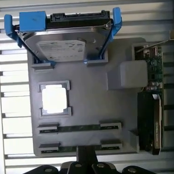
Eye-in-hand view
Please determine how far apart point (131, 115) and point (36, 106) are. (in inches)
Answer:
approx 6.8 inches
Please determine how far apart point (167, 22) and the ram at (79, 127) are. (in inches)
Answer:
approx 10.0 inches
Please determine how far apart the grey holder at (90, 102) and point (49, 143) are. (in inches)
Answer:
approx 4.2 inches
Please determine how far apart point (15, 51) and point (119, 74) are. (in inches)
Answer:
approx 8.7 inches
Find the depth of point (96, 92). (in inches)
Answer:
That's 13.2 inches.
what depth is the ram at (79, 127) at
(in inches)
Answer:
About 13.0 inches from the camera.
